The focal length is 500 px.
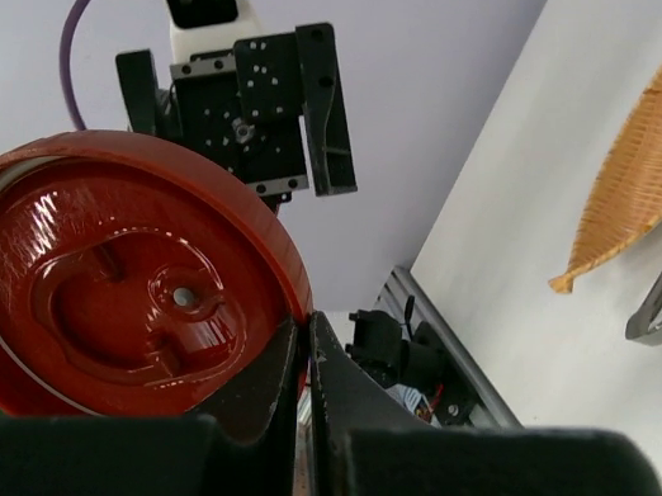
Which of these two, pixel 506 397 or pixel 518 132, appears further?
pixel 518 132

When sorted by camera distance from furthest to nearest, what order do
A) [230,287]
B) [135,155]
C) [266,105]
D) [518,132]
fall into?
[518,132] → [266,105] → [230,287] → [135,155]

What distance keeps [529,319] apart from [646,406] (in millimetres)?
176

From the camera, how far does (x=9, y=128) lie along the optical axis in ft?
2.573

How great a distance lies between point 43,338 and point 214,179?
8.0 cm

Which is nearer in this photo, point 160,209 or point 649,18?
point 160,209

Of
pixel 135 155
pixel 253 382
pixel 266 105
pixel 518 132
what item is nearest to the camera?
pixel 253 382

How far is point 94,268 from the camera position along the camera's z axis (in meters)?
0.141

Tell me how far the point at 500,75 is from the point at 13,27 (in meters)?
0.800

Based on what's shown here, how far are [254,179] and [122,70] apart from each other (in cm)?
9.9

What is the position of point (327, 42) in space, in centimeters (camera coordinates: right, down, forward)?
(-0.2, -11.9, 28.8)

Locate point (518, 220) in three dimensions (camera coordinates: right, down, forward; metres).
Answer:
(0.248, -0.037, 0.665)

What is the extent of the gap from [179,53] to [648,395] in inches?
17.58

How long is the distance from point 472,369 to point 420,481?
2.125 ft

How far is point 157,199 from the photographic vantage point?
0.132 m

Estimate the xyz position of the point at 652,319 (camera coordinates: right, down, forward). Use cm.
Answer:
(27.6, 6.1, 43.1)

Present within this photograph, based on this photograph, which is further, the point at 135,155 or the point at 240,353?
the point at 240,353

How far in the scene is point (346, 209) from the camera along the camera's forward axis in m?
0.940

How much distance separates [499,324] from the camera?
628mm

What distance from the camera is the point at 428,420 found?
0.677m

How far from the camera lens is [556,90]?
2.235 feet

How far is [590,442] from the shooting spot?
0.034m

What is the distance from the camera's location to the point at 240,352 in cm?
15.1
